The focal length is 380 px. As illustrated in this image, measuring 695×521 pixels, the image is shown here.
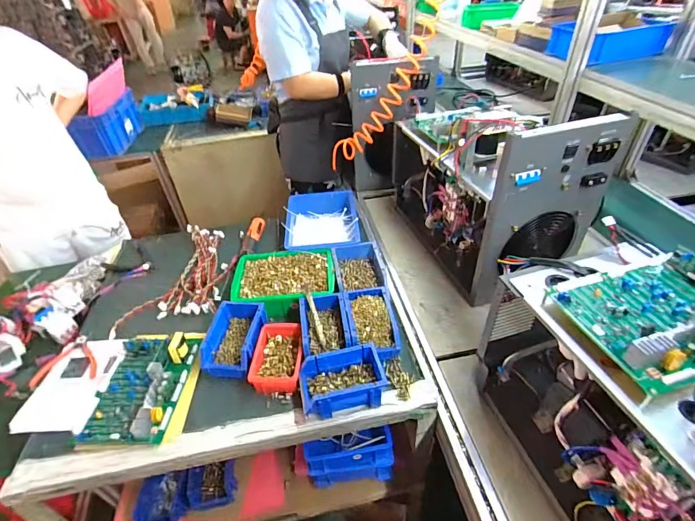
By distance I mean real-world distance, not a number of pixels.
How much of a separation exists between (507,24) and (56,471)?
6.372 feet

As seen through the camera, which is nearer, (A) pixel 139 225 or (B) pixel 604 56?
(B) pixel 604 56

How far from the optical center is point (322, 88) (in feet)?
4.072

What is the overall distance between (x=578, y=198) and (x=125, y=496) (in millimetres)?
1280

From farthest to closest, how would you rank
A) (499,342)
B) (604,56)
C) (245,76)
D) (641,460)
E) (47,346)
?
(245,76) > (604,56) > (47,346) > (499,342) > (641,460)

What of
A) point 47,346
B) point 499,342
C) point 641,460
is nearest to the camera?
point 641,460

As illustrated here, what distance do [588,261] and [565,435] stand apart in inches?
11.22

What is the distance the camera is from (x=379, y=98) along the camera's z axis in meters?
1.170

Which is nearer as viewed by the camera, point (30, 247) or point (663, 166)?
point (30, 247)

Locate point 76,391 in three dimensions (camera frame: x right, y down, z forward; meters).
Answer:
(-0.551, 0.267, 0.764)

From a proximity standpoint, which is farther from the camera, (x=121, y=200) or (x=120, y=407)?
(x=121, y=200)

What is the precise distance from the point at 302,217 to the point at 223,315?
471 millimetres

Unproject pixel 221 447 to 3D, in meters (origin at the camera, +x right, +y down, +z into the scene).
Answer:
(-0.228, 0.339, 0.679)

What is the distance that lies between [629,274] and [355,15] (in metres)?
1.303

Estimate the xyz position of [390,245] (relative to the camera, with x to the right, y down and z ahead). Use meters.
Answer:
(0.136, -0.047, 1.195)

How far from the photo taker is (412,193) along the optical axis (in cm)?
126.6

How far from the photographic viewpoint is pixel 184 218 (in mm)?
2024

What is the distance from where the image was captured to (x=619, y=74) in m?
1.239

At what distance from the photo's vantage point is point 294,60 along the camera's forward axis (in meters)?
1.202

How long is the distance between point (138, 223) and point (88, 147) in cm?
54.9

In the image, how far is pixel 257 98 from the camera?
212.9cm

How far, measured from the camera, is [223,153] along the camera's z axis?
1.829 meters

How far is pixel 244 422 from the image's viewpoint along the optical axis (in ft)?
2.329
